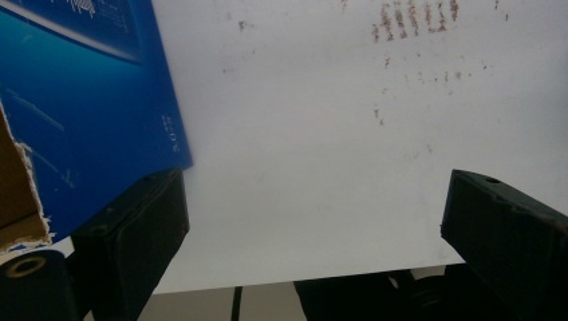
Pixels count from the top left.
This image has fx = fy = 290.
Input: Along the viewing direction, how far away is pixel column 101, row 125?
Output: approx. 0.168 metres
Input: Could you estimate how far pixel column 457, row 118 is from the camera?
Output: approx. 0.260 metres
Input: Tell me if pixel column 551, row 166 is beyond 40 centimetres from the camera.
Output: no
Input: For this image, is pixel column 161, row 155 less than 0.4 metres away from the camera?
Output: yes
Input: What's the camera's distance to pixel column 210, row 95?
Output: approx. 0.270 metres
